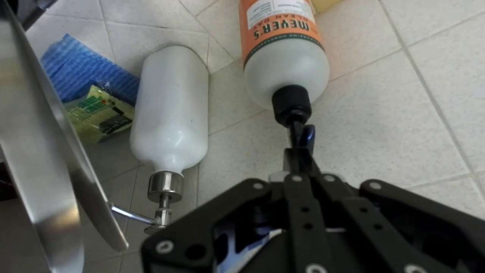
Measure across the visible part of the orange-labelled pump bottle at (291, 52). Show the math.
Physical span: about 6.3 cm
Edge pixels: (242, 56), (324, 50)
Span in pixels = sqrt((324 - 242)^2 + (56 - 50)^2) = 82 px
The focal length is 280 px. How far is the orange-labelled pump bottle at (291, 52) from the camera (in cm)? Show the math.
Distance = focal length * physical span / span in pixels = 280 * 6.3 / 82 = 21.5 cm
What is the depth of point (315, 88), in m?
0.209
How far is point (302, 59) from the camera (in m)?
0.196
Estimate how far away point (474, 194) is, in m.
0.158
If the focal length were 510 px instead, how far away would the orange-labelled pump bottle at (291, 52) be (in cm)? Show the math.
Distance = focal length * physical span / span in pixels = 510 * 6.3 / 82 = 39.2 cm
